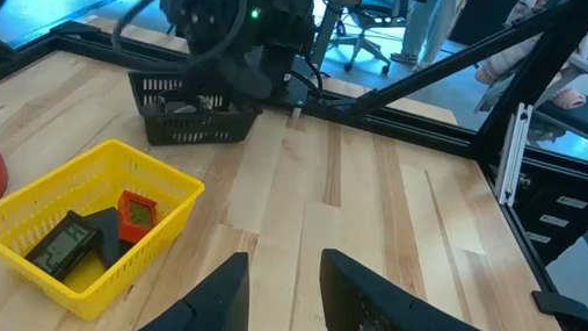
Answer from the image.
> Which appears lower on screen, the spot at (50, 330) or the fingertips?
The spot at (50, 330).
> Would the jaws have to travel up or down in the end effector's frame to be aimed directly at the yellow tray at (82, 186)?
Down.
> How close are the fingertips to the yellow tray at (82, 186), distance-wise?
301 mm.
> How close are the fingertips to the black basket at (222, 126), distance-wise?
396 mm.
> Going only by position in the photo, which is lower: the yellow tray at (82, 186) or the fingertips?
The fingertips.
